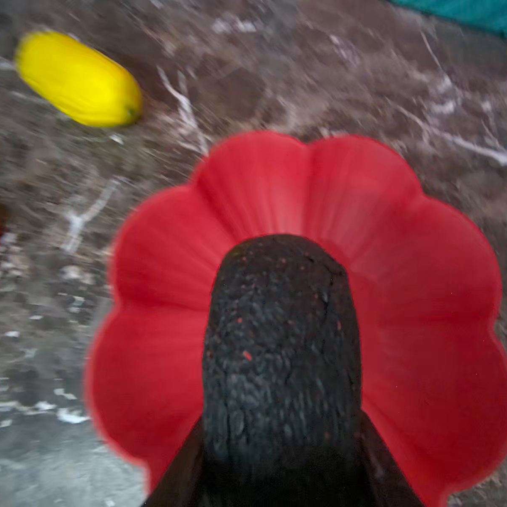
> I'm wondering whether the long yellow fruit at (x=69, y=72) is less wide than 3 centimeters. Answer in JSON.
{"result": false}
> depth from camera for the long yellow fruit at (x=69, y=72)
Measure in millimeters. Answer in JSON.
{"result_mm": 227}
